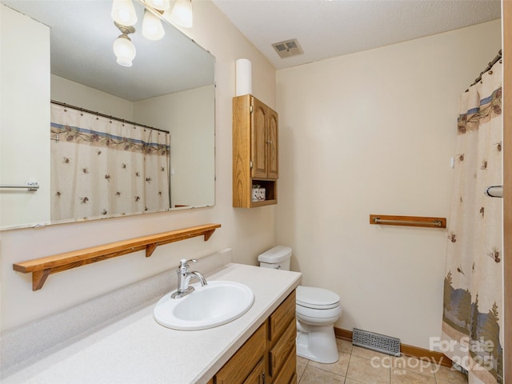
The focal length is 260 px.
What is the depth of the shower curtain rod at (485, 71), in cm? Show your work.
Edges: (501, 50), (470, 86)
Physical span ≈ 24.9 cm
Span in pixels = √((501 - 470)² + (86 - 50)²) = 48 px
Distance from the camera = focal length × physical span / span in pixels = 260 × 24.9 / 48 = 134.9 cm
